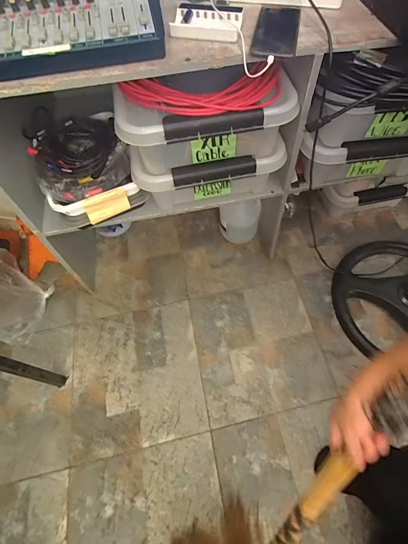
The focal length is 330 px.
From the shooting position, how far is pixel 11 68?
0.488 metres

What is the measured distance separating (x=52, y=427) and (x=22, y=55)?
104.6 centimetres

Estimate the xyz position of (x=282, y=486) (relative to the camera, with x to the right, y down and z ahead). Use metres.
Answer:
(0.217, 0.561, 1.028)

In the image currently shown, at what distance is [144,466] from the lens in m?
1.074

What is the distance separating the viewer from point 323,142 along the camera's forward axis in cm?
75.9

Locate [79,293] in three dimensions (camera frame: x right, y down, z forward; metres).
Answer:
(-0.465, 0.060, 1.289)

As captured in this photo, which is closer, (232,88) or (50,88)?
(50,88)

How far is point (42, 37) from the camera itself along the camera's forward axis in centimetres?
47.1

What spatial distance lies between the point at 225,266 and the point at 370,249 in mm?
591

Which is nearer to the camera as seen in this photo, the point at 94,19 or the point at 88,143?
the point at 94,19

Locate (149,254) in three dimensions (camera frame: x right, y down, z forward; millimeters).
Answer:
(-224, -90, 1385)

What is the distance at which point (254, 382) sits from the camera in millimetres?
1141

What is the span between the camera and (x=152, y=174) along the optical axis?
0.754m

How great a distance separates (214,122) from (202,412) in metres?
0.877

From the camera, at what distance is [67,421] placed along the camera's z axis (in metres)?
1.134

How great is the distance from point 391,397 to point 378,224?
1.161 meters

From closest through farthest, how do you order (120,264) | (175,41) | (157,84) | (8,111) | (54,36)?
(54,36), (175,41), (157,84), (8,111), (120,264)

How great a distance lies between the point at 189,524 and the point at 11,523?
0.473 m

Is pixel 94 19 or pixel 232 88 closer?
pixel 94 19

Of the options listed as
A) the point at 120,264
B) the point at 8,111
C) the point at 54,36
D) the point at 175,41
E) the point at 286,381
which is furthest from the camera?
the point at 120,264

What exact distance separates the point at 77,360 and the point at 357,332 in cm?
96.8

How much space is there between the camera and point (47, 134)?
2.781 ft

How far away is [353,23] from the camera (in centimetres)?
54.4
